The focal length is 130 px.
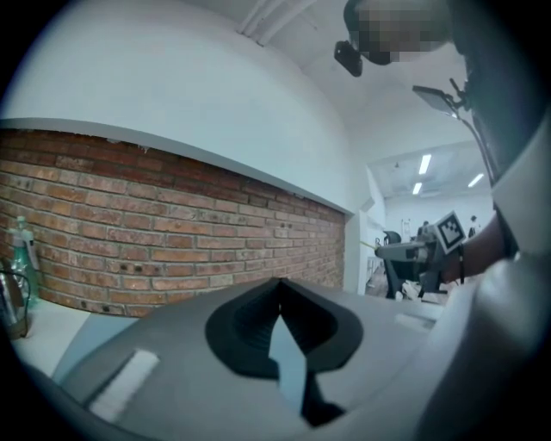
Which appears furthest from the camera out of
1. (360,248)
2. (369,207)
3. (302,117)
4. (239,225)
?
(369,207)

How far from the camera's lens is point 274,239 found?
0.756m

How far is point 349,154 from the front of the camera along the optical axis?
1.591 meters

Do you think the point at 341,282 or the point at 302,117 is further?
the point at 341,282

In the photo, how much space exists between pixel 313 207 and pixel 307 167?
1.219 ft

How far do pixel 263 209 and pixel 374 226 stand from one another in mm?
3535

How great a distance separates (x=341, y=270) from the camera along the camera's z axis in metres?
1.403

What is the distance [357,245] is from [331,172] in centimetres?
93.1

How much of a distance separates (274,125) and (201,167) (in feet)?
1.465

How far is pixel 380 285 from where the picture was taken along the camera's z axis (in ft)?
7.181

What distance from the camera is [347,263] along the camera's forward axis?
144.1 centimetres

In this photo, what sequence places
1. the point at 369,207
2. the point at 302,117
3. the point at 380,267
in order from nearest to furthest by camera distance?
the point at 302,117
the point at 369,207
the point at 380,267

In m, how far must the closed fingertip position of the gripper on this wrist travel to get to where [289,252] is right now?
0.752

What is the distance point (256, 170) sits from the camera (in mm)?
552

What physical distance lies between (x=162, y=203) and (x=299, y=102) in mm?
1154

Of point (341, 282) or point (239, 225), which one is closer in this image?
point (239, 225)

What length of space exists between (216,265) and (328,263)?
1046 mm

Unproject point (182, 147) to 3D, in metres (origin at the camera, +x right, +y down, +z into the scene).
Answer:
(-0.327, -0.246, 0.369)

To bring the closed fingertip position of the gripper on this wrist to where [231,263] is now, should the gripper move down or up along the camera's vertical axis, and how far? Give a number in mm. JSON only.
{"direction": "down", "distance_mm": 164}

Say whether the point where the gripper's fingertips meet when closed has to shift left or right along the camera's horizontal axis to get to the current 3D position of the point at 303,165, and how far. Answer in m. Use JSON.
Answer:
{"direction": "right", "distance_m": 0.162}

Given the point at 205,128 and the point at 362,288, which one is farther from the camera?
the point at 362,288

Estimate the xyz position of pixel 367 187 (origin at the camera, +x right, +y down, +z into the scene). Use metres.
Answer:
(1.118, -0.369, 1.393)

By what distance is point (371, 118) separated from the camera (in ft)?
4.602

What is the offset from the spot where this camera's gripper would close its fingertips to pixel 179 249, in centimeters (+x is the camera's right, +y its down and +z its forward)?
(-38.3, 7.1, 32.3)

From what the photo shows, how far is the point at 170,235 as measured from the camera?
41.4 centimetres

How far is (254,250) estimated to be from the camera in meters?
0.662

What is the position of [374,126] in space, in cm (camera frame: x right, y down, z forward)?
(142.1, -131.4, 137.5)
